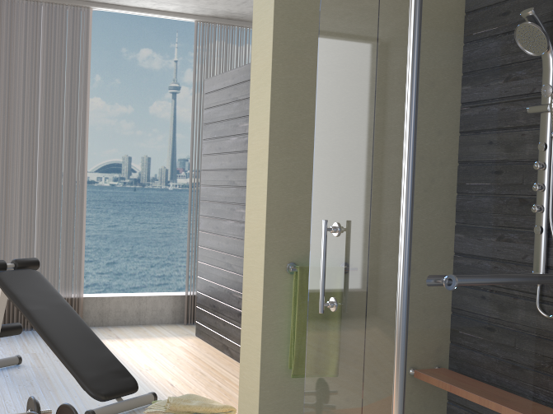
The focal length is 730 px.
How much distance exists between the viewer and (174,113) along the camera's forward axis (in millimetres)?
35604

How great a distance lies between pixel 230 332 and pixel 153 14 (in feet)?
9.33

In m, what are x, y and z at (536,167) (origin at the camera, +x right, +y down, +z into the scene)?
(0.76, -0.12, 2.21)

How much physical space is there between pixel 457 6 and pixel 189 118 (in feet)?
112

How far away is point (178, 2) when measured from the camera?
19.6ft

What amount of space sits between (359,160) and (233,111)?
3.30 m

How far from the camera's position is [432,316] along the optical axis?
2.07 metres

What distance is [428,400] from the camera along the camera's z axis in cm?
208

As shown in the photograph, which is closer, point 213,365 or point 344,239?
point 344,239

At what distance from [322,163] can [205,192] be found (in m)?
3.58

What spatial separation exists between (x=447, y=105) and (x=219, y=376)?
3.21m

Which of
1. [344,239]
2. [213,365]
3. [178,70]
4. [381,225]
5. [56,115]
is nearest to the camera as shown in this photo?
[381,225]

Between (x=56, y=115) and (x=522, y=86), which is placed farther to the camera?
(x=56, y=115)

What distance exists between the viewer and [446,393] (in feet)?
6.90

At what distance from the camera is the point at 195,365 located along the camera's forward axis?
5.08m

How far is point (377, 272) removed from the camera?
2134mm

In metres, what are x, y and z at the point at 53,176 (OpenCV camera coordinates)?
(-1.86, -0.25, 5.97)

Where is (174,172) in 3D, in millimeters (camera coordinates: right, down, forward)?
(-5027, -1702, 35669)

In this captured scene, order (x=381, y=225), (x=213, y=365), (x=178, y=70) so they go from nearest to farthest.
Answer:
(x=381, y=225) < (x=213, y=365) < (x=178, y=70)

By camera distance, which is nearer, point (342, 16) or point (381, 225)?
point (381, 225)

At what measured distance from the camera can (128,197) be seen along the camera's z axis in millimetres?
35882

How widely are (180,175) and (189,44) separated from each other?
6.41 metres

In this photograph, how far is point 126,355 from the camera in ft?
17.3
